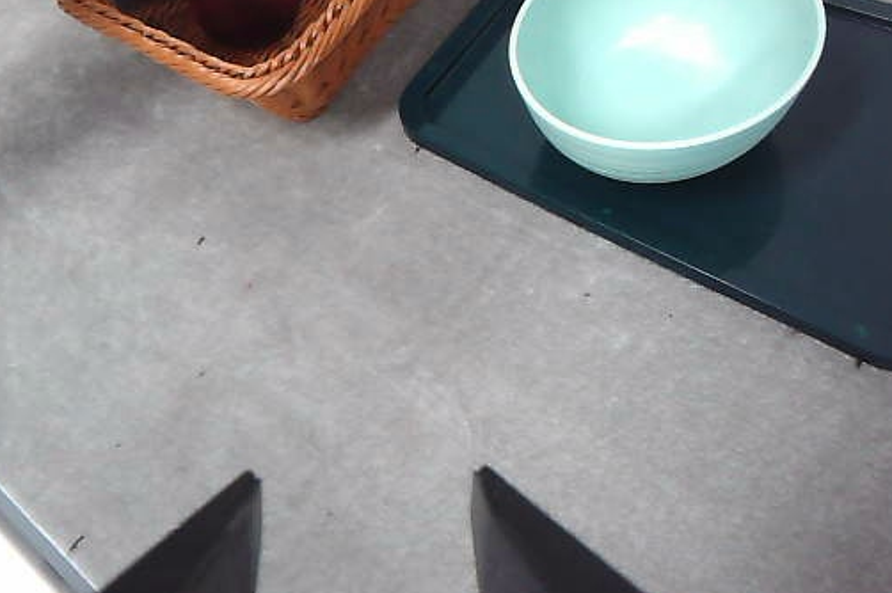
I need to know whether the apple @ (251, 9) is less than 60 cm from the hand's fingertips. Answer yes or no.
Yes.
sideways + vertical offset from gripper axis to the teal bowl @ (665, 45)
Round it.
The gripper should go 14 cm right and 5 cm up.
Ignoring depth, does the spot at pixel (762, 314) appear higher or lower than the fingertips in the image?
In the image, the spot at pixel (762, 314) appears higher than the fingertips.
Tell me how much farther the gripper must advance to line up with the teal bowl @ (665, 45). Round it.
Around 29 cm to go.
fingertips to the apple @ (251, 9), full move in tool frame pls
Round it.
In the tool frame, the offset from the fingertips to the apple @ (251, 9) is 6 cm left, 6 cm up and 35 cm forward.
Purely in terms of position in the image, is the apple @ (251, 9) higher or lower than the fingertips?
The apple @ (251, 9) is higher in the image.
